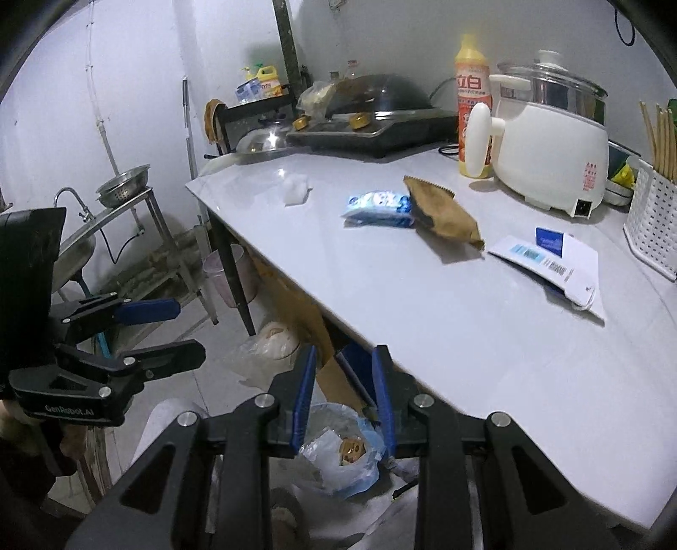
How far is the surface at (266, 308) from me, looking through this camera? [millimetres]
1258 millimeters

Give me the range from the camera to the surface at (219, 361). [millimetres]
1026 millimeters

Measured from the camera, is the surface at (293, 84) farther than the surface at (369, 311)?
yes

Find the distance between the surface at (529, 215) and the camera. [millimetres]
247 millimeters

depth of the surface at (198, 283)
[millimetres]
1501 millimeters

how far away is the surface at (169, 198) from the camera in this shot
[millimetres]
1279 millimeters

